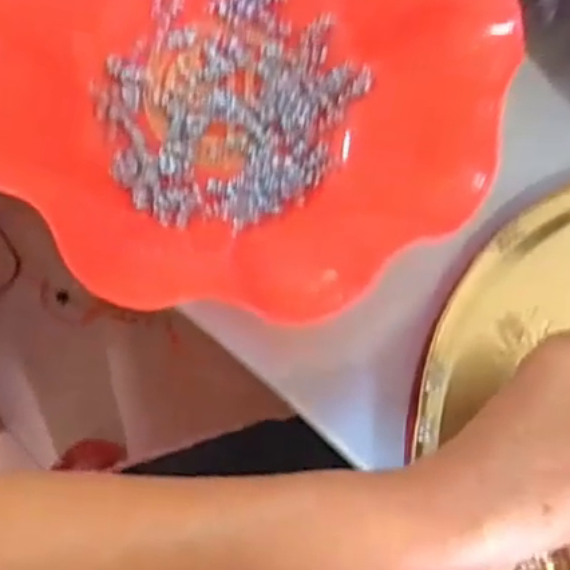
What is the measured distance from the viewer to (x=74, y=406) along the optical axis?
3.313 ft

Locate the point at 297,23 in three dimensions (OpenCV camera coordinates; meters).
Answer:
(0.004, -0.126, 0.390)

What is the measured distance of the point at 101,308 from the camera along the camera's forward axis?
1013mm

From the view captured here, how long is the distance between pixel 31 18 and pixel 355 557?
0.262 m

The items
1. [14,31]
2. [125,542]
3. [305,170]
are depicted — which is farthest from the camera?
[305,170]

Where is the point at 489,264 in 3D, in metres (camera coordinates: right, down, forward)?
(0.097, -0.009, 0.399)

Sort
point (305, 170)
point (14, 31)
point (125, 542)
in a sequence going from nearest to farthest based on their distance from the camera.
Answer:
point (125, 542)
point (14, 31)
point (305, 170)

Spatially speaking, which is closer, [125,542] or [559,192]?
[125,542]

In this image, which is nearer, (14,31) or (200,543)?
(200,543)

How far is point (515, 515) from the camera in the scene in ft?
0.929

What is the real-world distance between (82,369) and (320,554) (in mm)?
775

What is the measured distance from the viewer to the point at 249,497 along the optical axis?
29.3 cm

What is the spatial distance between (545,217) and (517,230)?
0.048 feet

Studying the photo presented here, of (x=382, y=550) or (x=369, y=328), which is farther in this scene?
(x=369, y=328)

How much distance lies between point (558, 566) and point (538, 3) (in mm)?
258

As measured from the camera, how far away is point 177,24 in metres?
0.377

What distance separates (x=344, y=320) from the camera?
380mm

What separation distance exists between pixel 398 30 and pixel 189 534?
245 millimetres

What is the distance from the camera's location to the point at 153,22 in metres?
0.379

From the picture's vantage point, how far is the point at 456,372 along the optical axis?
0.385m

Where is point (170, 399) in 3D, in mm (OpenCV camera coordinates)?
(-153, 152, 1024)

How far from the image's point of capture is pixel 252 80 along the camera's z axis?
387mm

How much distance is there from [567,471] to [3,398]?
851 millimetres
